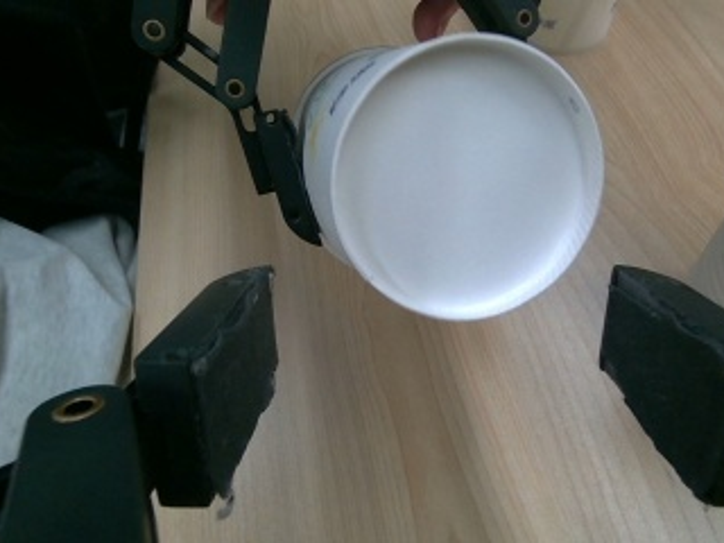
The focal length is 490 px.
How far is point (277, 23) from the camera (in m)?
0.367
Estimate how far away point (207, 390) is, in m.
0.067
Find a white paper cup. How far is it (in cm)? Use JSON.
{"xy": [451, 136], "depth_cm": 10.9}
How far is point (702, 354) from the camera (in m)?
0.071
